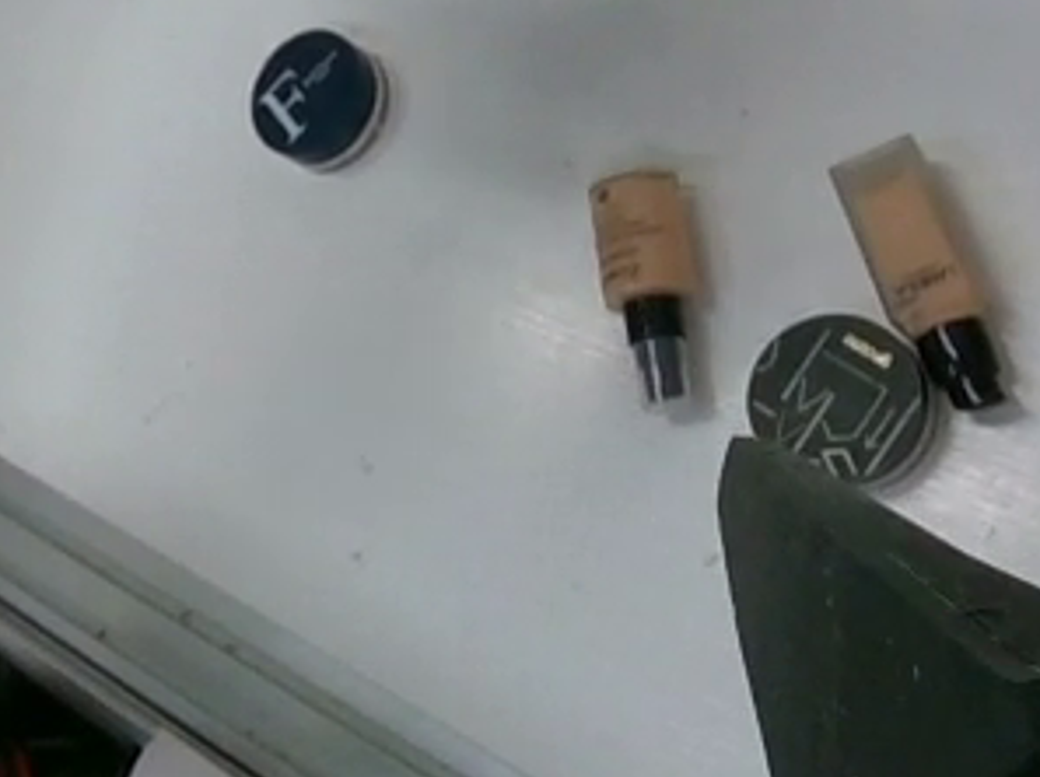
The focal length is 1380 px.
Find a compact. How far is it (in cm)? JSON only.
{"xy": [320, 99], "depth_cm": 64.5}
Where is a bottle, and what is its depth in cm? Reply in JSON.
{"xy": [642, 267], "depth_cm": 52.9}
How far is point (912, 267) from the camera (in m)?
0.479
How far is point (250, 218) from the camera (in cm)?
68.4
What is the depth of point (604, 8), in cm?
60.3
